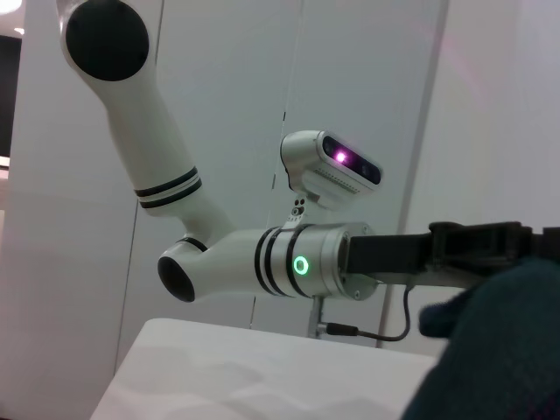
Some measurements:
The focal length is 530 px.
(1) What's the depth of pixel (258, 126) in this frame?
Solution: ~117.6 cm
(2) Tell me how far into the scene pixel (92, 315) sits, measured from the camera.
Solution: ~141.3 cm
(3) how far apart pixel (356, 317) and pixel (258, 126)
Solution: ~49.3 cm
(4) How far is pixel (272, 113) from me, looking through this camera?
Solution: ~117.1 cm
